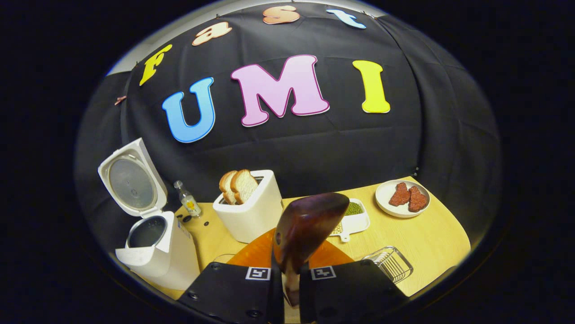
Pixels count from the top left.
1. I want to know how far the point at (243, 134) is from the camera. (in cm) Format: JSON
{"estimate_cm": 55.0}
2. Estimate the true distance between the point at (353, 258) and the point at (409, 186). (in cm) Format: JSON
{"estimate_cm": 36.2}
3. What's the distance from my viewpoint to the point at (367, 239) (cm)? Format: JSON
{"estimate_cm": 27.3}
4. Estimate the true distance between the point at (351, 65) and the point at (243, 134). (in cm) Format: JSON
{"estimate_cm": 58.4}
